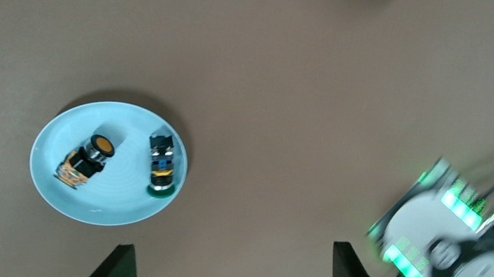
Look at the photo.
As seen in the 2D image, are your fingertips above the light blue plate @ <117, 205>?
No.

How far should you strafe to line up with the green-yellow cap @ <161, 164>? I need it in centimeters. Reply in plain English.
Measured left/right from the fingertips, the green-yellow cap @ <161, 164> sits 11.1 centimeters left.

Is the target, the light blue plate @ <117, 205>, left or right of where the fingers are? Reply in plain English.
To reach the light blue plate @ <117, 205>, the hand has to go left.

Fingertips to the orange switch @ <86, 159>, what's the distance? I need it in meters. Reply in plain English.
The orange switch @ <86, 159> lies roughly 0.311 meters from the fingertips.

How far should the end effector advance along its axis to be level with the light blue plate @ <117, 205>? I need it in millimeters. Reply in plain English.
Looking down the gripper's axis, the fingertips are behind the light blue plate @ <117, 205> by 300 millimeters.

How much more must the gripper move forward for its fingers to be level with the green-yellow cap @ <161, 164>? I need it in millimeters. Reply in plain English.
Along where the gripper points, the separation between its tips and the green-yellow cap @ <161, 164> is 257 millimeters.

